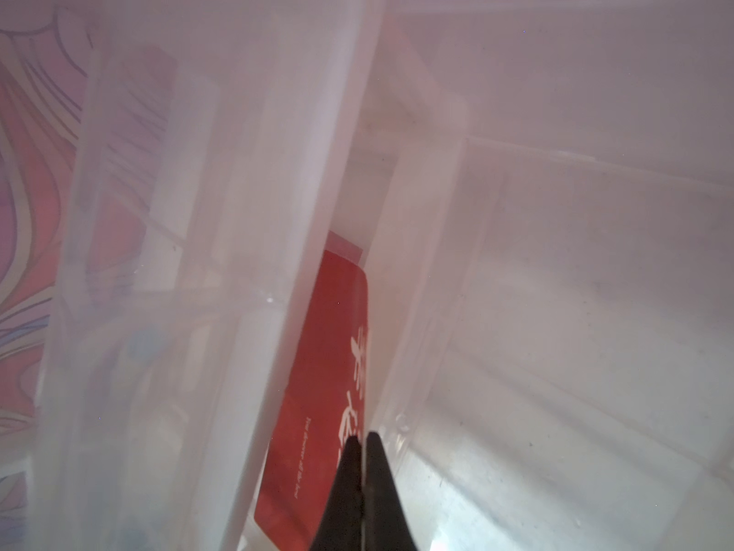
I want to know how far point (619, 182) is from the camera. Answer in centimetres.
14.7cm
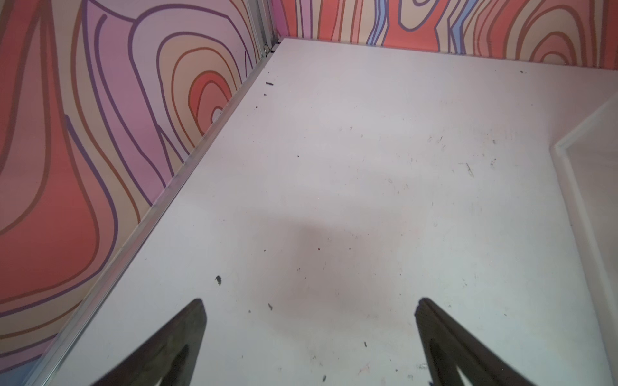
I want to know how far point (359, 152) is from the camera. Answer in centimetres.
25.8cm
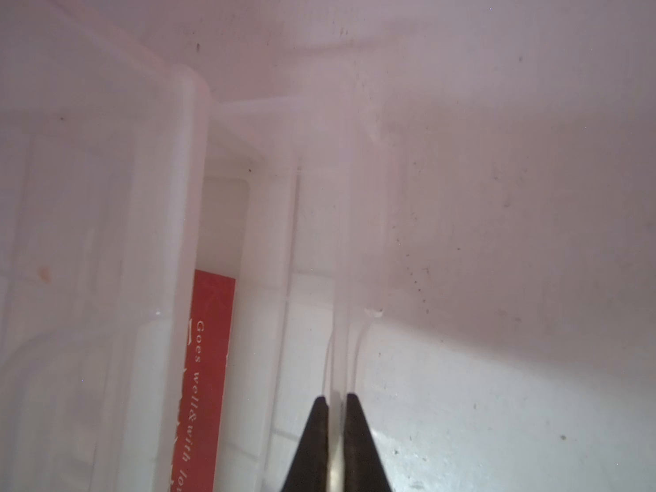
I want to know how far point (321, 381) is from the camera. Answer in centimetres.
15.4cm
